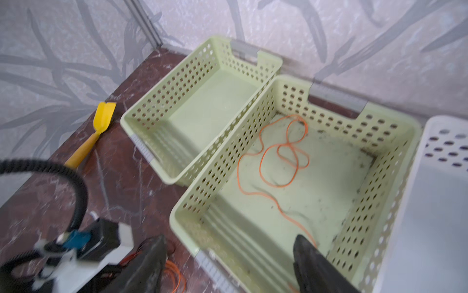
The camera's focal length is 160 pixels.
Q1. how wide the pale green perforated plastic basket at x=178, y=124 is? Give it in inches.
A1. 11.8 in

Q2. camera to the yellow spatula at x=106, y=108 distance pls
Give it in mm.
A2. 483 mm

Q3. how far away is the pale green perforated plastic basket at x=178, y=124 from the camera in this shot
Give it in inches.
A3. 16.2 in

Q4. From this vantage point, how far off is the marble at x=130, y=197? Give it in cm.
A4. 36.1 cm

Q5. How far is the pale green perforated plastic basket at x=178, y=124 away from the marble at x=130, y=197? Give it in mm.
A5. 186 mm

